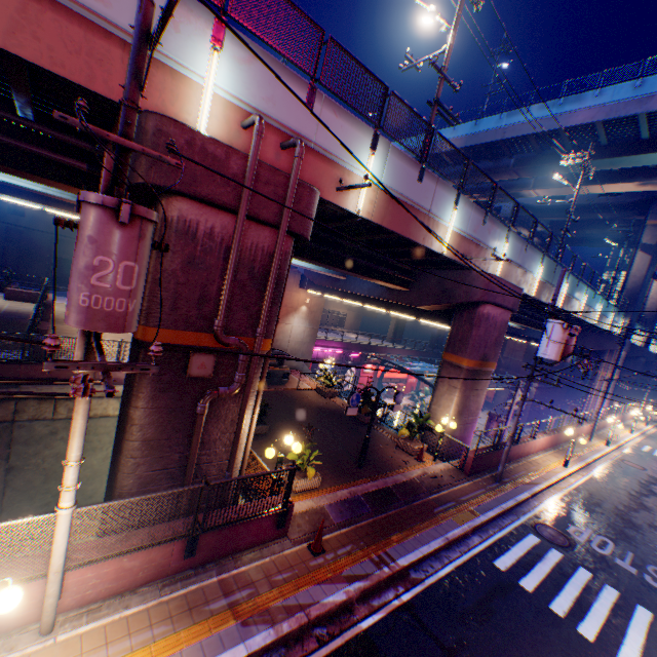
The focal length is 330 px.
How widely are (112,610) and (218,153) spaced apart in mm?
9166

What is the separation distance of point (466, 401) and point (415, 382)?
116ft

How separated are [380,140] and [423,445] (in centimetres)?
1244

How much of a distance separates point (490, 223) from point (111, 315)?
52.7 feet

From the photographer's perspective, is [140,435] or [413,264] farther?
[413,264]

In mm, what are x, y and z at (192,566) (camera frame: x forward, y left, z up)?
(7328, 3034, -5301)

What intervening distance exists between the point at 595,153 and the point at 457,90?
2489cm

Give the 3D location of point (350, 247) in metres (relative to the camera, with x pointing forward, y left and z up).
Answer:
(14.84, -1.00, 3.64)

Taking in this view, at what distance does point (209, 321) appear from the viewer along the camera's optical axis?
775 centimetres

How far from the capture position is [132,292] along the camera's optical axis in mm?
4180

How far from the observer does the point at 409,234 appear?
1230 centimetres

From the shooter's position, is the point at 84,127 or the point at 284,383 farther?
the point at 284,383

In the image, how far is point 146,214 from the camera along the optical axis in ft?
13.3

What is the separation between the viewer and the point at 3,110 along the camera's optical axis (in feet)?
25.0

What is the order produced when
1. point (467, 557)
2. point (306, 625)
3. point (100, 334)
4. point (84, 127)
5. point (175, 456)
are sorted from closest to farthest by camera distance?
point (84, 127) → point (100, 334) → point (306, 625) → point (175, 456) → point (467, 557)

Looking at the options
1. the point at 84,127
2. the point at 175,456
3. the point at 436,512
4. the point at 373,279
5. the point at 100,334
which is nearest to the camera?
the point at 84,127

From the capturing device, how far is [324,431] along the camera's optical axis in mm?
15734

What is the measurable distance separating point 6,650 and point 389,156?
14.1m

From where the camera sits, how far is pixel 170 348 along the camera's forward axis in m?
7.40

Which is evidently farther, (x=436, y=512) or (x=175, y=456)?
(x=436, y=512)

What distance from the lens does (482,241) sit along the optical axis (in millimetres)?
15438

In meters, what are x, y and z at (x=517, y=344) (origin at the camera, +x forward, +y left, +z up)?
(52.78, -30.43, -2.56)

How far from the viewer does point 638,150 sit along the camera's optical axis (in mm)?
26484
